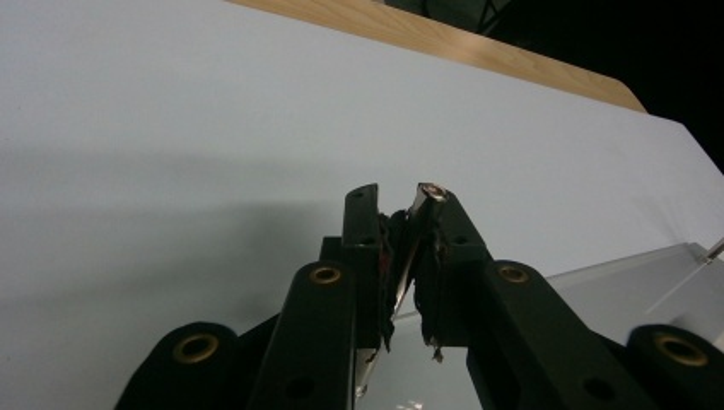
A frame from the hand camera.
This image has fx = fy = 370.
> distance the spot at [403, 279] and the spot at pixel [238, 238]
5.9 centimetres
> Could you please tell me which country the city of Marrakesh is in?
Marrakesh is in Morocco.
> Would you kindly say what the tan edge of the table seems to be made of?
Light-coloured wood
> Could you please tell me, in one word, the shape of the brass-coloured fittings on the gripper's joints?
Round
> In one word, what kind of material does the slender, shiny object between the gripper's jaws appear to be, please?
Metal
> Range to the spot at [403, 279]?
9.4 centimetres
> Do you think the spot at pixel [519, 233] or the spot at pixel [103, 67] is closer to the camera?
the spot at pixel [103, 67]
